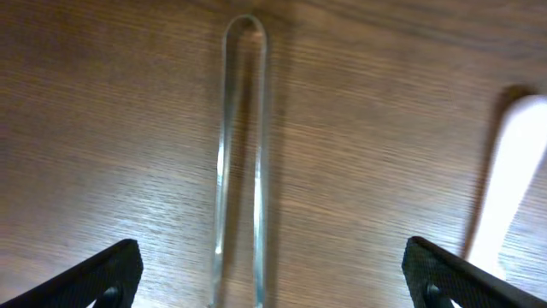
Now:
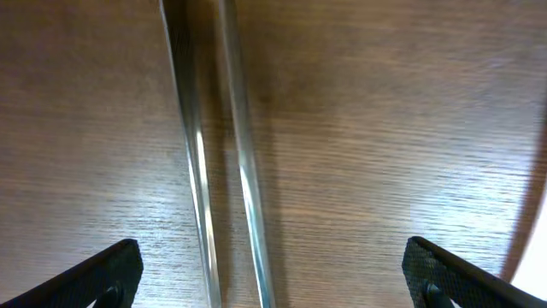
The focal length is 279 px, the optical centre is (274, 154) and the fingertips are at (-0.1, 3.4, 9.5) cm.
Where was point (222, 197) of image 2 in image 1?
[238, 183]
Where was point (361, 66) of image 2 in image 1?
[354, 98]
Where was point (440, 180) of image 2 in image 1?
[405, 192]
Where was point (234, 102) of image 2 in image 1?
[261, 118]
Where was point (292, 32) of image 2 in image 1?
[307, 68]
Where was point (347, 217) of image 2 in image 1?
[332, 214]
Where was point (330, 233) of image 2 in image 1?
[317, 225]
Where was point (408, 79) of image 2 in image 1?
[385, 112]
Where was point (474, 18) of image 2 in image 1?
[432, 76]
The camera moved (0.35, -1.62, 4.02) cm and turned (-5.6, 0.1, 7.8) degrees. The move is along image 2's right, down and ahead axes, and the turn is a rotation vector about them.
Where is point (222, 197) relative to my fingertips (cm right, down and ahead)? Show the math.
Match in image 1: (238, 183)
Lens distortion: small
With the camera's turn undone = (238, 183) rotated by (5.6, -0.1, -7.8) degrees = (240, 160)
Parallax in y = 160 - 197 = -37 px
Pixels from centre = 160 - 154 = 6 px
Depth = (focal length * move down - pixels from centre * move ahead) / parallax = (279 * (-1.62) - 6 * 4.02) / (-37) = (-451.98 - 24.12) / (-37) = -476.1 / (-37) = 12.9 cm
Right of the camera = (x - centre x) * depth / focal length = (222 - 274) * 12.9 / 279 = -2.4 cm
Down from the camera = (y - centre y) * depth / focal length = (197 - 154) * 12.9 / 279 = 2.0 cm
From the fingertips = (right, down, depth) - fingertips = (-2.4, 2.0, 12.9) - (-0.1, 3.4, 9.5) = (-2.3, -1.4, 3.4) cm
Would closing now pinch that exact spot? no
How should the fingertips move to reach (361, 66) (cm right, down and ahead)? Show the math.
Match in image 1: (354, 98)
Lens distortion: small
With the camera's turn undone = (354, 98) rotated by (5.6, -0.1, -7.8) degrees = (345, 58)
Parallax in x = 345 - 361 = -16 px
Pixels from centre = 345 - 274 = 71 px
Depth = (focal length * move right - pixels from centre * move ahead) / parallax = (279 * 0.35 - 71 * 4.02) / (-16) = (97.65 - 285.42) / (-16) = -187.77 / (-16) = 11.7 cm
Right of the camera = (x - centre x) * depth / focal length = (361 - 274) * 11.7 / 279 = 3.6 cm
Down from the camera = (y - centre y) * depth / focal length = (66 - 154) * 11.7 / 279 = -3.7 cm
From the fingertips = (right, down, depth) - fingertips = (3.6, -3.7, 11.7) - (-0.1, 3.4, 9.5) = (3.7, -7.1, 2.2) cm
Would closing now pinch that exact spot? no
